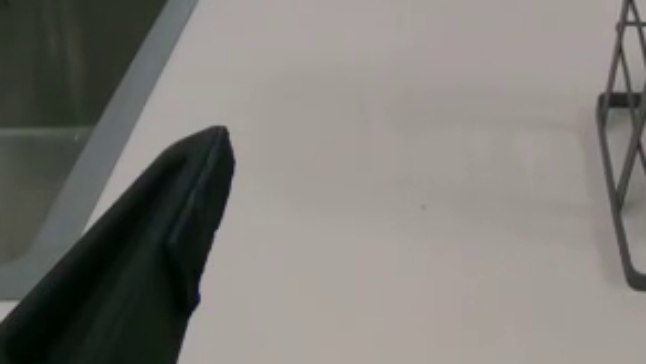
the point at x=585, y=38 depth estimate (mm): 480
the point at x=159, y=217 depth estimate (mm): 106
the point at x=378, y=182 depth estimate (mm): 395
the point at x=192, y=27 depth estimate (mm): 543
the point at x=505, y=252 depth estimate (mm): 345
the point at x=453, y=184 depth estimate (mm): 386
